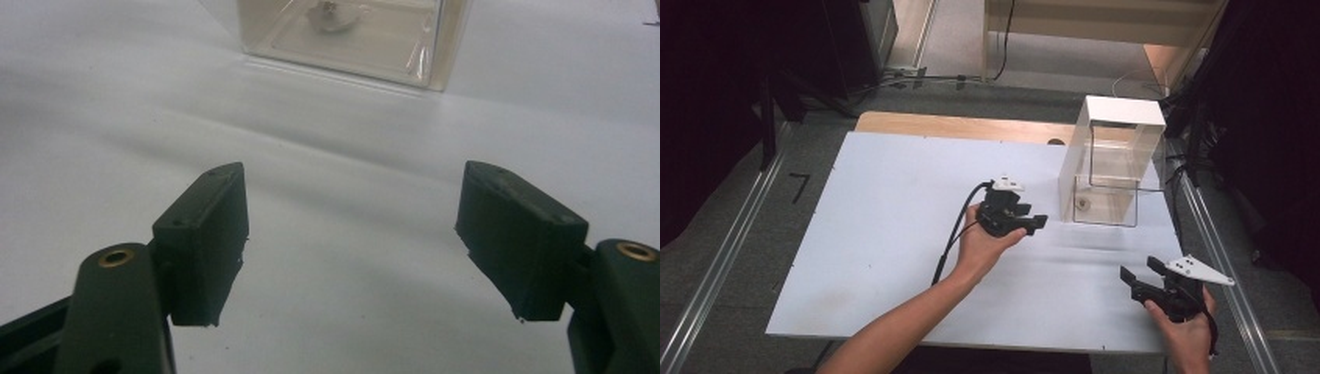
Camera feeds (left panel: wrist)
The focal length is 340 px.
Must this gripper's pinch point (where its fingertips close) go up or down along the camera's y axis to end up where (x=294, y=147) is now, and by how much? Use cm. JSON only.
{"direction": "up", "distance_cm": 2.8}

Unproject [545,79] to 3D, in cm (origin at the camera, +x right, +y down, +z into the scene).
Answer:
(13.2, -6.6, 20.5)

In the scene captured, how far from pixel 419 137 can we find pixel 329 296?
0.097 m

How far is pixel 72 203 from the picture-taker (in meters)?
0.168

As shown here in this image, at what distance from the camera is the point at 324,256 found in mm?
145

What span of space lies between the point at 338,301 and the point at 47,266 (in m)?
0.130

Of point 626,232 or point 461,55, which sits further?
point 461,55

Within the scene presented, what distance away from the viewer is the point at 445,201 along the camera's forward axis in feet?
0.516

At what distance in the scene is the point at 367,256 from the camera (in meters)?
0.144

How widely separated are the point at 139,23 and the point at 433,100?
0.783 ft

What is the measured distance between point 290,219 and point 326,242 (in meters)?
0.021

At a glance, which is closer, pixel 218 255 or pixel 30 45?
pixel 218 255

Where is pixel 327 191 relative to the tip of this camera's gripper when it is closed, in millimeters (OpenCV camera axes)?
(-10, -4, 52)

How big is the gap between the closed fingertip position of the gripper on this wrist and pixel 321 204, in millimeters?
49

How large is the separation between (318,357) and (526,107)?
0.173 metres

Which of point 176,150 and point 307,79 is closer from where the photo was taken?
point 176,150

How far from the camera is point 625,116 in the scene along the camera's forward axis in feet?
0.601

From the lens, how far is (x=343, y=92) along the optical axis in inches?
8.13

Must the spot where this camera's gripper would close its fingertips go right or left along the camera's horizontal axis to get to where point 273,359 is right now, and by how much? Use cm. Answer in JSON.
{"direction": "left", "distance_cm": 2.9}

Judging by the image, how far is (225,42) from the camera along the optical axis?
0.246 m

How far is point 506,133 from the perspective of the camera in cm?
18.0

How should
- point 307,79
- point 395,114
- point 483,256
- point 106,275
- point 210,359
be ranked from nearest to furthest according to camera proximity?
1. point 106,275
2. point 483,256
3. point 210,359
4. point 395,114
5. point 307,79

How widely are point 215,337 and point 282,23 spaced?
0.697 feet

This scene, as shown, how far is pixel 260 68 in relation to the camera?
0.740ft

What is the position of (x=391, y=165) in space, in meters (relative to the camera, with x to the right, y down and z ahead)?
(0.031, -0.010, 0.171)

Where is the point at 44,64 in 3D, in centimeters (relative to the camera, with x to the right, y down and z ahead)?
(-20.5, -8.8, 24.2)

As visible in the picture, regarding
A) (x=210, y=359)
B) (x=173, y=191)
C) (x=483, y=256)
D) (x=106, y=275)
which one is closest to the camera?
(x=106, y=275)
